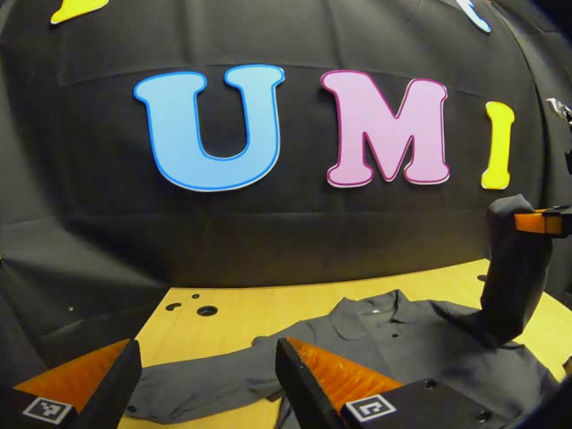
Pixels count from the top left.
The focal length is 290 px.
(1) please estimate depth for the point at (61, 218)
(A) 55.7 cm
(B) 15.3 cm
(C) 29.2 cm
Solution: A
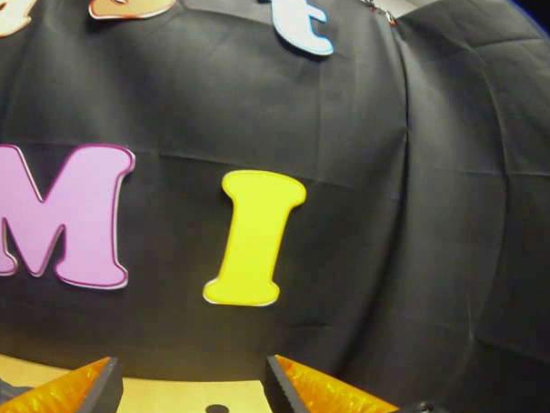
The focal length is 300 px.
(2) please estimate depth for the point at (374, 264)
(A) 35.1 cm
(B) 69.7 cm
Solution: B
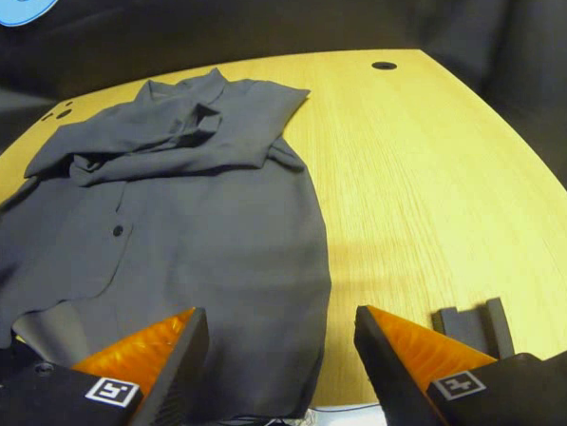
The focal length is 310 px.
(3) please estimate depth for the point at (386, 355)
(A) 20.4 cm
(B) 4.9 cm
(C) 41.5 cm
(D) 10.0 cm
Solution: D
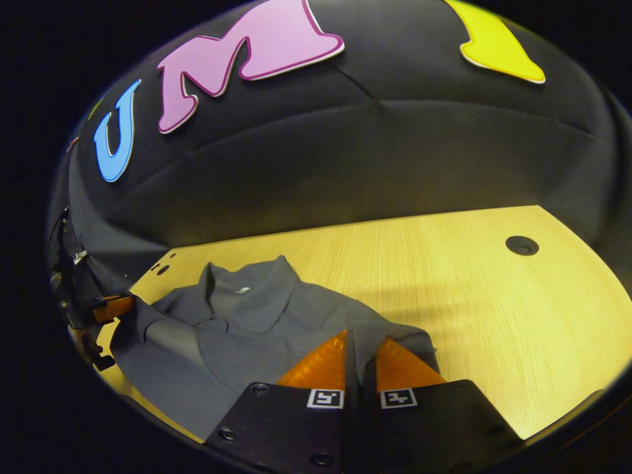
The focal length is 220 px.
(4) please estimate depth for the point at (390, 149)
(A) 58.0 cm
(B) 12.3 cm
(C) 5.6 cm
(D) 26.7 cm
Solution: D
